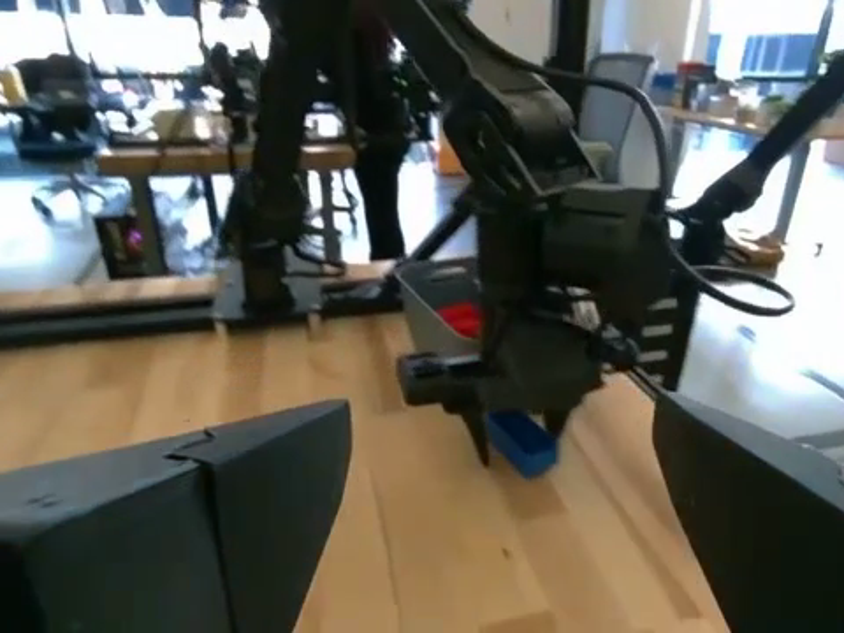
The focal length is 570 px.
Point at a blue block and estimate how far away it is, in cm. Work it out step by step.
Location: (523, 440)
Edge pixels: (505, 455), (536, 424)
Size in the image = sqrt((536 - 505)^2 + (455 - 424)^2) = 44 px
Physical size: about 3.6 cm
Distance = focal length * physical size / size in the image = 570 * 3.6 / 44 = 46.6 cm
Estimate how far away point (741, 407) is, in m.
2.044
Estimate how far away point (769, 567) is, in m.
0.073
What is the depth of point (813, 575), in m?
0.066
